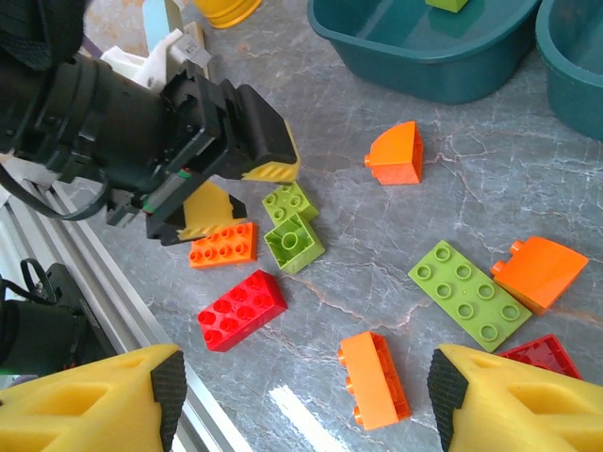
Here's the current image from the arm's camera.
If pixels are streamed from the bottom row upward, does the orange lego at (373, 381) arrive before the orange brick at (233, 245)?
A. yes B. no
A
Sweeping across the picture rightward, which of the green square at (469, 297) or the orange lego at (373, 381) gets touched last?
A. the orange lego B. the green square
B
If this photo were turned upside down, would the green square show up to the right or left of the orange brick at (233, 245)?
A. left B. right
A
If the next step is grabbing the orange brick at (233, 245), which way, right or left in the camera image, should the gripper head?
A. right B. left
B
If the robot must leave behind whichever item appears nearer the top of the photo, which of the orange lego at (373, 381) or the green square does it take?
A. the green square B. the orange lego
B
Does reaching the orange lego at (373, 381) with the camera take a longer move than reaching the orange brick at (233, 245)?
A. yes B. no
B
